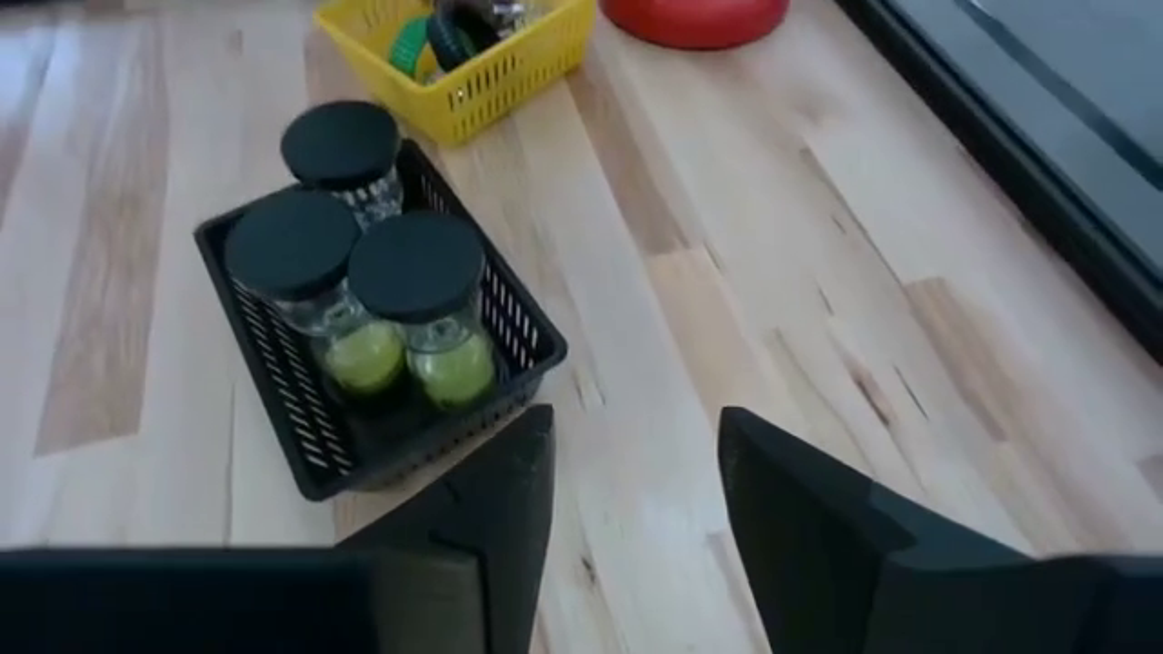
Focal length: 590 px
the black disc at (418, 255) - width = 1.8in
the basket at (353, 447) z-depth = 10.8in
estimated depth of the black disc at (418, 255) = 8.1in
